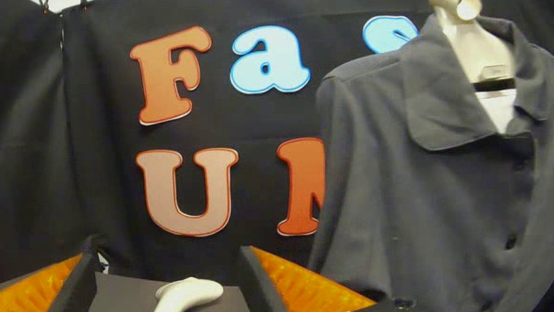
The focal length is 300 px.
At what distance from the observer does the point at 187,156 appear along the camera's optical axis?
943 mm

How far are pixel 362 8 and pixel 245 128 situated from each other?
0.651 m

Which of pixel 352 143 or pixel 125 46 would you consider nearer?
pixel 352 143

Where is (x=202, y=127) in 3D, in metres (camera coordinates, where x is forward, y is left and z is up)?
(0.938, 0.236, 0.103)

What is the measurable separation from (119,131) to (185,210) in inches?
15.71

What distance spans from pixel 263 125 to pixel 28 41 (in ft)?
2.831

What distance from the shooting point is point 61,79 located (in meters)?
0.874

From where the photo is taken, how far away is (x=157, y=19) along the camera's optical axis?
36.87 inches

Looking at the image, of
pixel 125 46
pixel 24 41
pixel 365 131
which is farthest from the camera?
pixel 125 46

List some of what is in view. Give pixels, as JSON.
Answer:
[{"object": "cream mannequin stand", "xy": [477, 50]}]

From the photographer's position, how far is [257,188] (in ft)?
2.958

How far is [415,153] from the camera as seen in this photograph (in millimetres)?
266

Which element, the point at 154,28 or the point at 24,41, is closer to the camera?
the point at 24,41

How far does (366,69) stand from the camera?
30.2 cm

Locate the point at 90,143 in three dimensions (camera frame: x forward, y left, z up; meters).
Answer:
(0.938, 0.658, 0.041)

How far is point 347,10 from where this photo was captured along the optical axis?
0.934m

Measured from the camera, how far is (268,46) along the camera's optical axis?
3.051 feet

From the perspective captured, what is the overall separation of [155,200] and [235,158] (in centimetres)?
32.3
